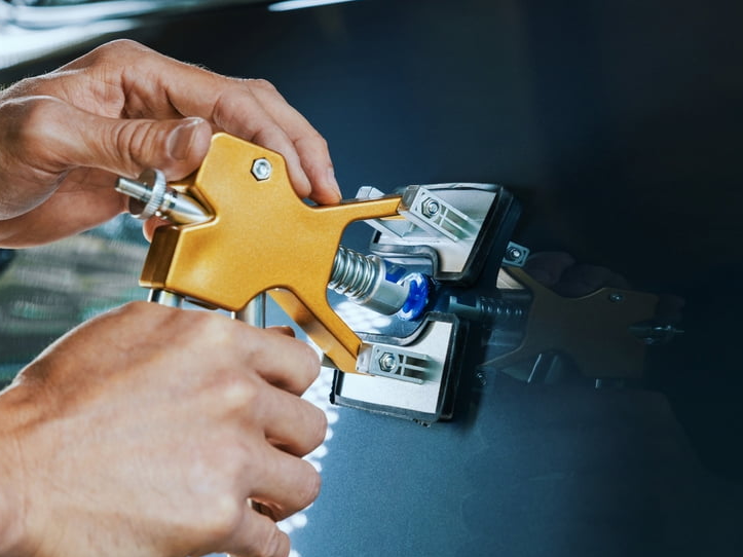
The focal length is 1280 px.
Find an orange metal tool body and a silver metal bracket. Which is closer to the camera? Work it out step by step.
Orange metal tool body: at (259, 245), depth ≈ 54.7 cm
Silver metal bracket: at (403, 375), depth ≈ 62.6 cm
Depths: 54.7 < 62.6
Answer: orange metal tool body
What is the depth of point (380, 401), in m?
0.661
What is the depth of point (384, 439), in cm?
67.5
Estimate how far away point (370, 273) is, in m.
0.619
